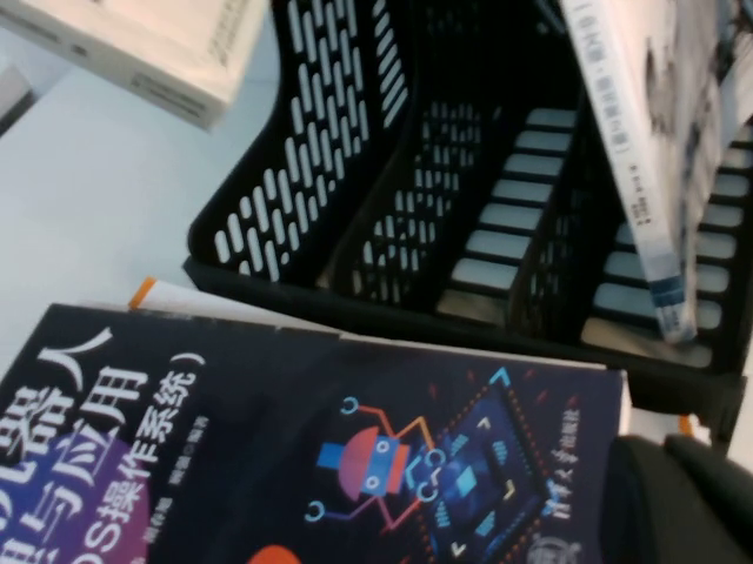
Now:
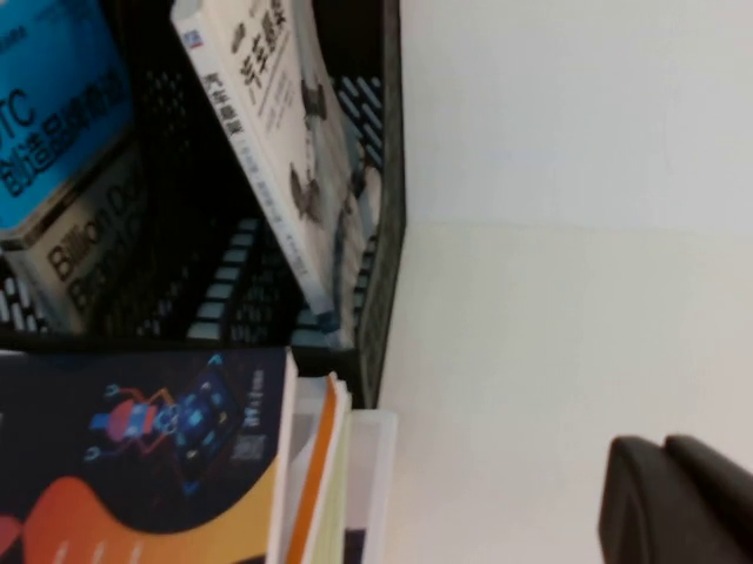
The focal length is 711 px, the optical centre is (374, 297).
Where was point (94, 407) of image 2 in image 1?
[324, 430]
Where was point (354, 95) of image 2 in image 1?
out of view
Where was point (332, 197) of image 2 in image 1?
[689, 86]
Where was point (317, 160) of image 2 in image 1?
[677, 27]
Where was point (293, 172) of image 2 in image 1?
[649, 53]
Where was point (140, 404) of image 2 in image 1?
[387, 439]
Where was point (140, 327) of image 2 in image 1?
[396, 269]
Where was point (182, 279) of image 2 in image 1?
[452, 196]
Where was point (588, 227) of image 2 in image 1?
out of view
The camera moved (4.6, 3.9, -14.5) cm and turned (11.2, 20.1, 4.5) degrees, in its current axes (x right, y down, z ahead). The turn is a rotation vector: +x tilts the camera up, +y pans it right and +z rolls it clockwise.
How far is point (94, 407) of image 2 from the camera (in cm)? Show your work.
In image 1: (324, 430)
Lens distortion: small
With the camera's turn undone = (324, 430) rotated by (-11.2, -20.1, -4.5) degrees = (62, 618)
Disparity in y = 618 - 407 = 211 px
Pixels from centre = 618 - 297 = 321 px
Depth = (focal length × move down - pixels from centre × move ahead) / disparity = (711 × 3.9 - 321 × (-14.5)) / 211 = (2772.9 - (-4654.5)) / 211 = 7427.4 / 211 = 35.2 cm
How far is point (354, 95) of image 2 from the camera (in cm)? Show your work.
In image 1: out of view, so can't triangulate
Estimated depth ≈ 55.7 cm
